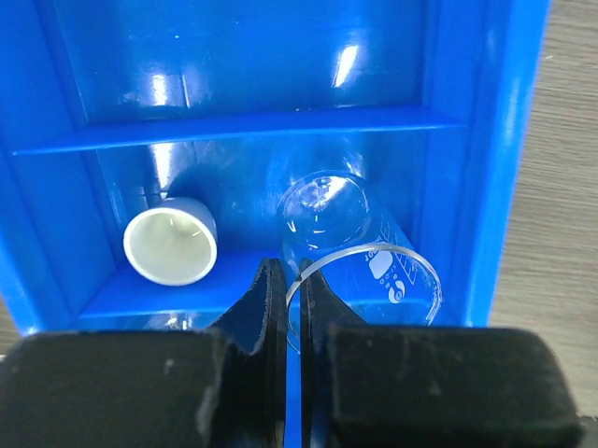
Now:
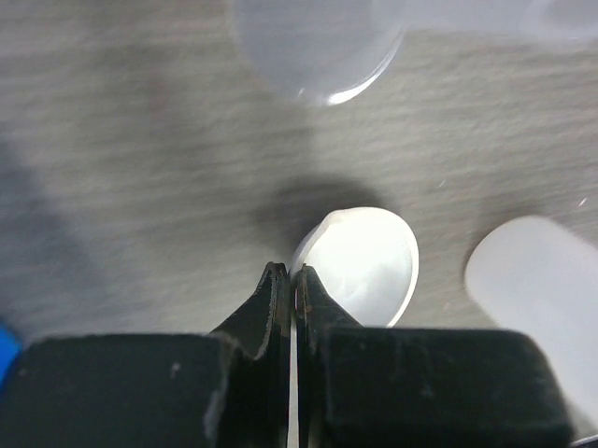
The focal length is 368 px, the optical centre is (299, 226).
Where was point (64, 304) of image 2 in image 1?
out of view
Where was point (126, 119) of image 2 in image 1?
out of view
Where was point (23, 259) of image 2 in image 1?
out of view
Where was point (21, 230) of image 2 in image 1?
out of view
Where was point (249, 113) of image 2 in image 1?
out of view
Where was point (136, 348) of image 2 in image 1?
on the gripper
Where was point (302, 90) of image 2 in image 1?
out of view
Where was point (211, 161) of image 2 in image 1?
out of view
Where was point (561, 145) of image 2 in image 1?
out of view
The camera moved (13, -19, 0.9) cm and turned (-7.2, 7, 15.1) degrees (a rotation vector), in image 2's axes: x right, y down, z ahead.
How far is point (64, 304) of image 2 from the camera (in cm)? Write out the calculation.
Match in image 1: out of view, so can't triangulate
Estimated depth ~ 15.5 cm
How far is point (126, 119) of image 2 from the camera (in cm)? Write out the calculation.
Match in image 1: out of view, so can't triangulate
Estimated depth ~ 12.5 cm
